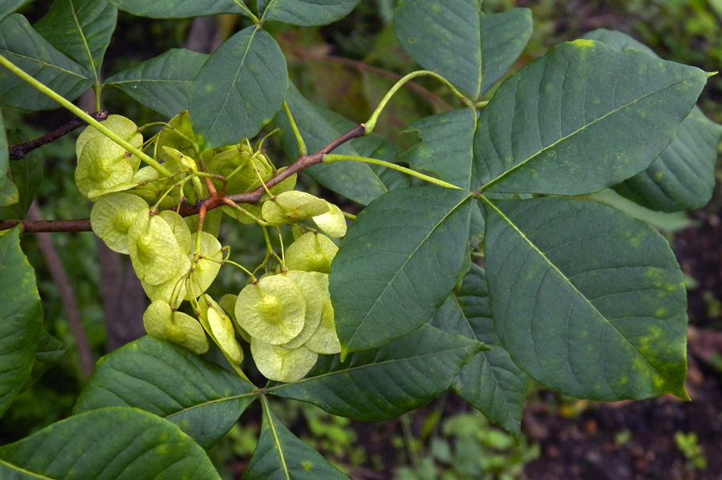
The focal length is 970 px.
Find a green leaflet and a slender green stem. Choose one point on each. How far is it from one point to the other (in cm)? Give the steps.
Green leaflet: at (582, 120), depth ≈ 29.0 cm
Slender green stem: at (388, 165), depth ≈ 29.4 cm
Difference in the image plane ≈ 5.9 cm
Depth difference = 29.4 - 29.0 = 0.4 cm
Straight-line distance = sqrt(difference in the image plane^2 + depth difference^2) = sqrt(5.9^2 + 0.4^2) = 5.9 cm
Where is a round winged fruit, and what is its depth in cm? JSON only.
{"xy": [326, 324], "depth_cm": 30.3}
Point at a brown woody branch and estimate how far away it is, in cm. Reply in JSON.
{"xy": [51, 136], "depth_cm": 32.4}
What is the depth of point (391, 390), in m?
0.311
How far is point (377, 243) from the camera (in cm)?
28.1
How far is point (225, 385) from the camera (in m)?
0.305
